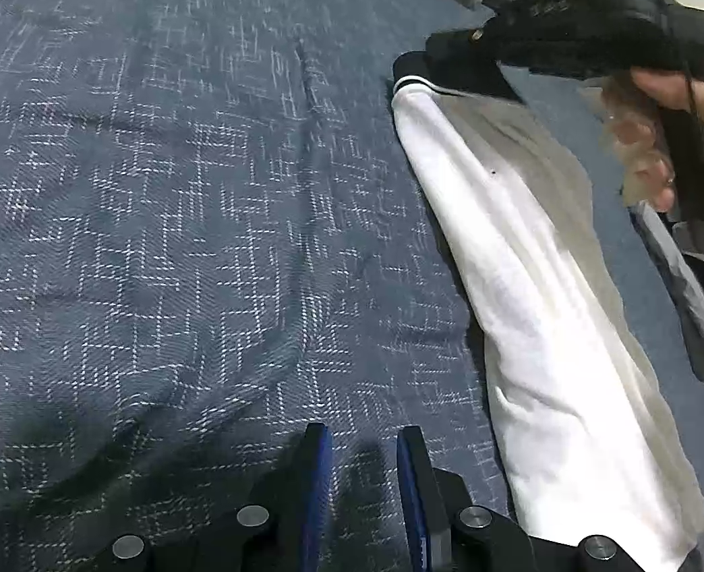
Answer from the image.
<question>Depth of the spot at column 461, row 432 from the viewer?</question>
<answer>16.6 cm</answer>
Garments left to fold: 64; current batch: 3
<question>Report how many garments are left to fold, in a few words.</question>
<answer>64 garments</answer>
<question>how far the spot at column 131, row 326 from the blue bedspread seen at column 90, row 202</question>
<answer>4.5 cm</answer>
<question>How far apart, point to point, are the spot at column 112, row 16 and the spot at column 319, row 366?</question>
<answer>19.2 cm</answer>
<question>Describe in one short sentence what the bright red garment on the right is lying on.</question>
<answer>The garment is white, not red, and it lies on a blue-grey patterned fabric.</answer>
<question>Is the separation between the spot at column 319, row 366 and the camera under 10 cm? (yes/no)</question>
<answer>no</answer>
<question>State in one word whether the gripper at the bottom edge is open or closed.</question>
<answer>Open</answer>
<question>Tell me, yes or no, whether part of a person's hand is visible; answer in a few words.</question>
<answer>Yes, at the right.</answer>
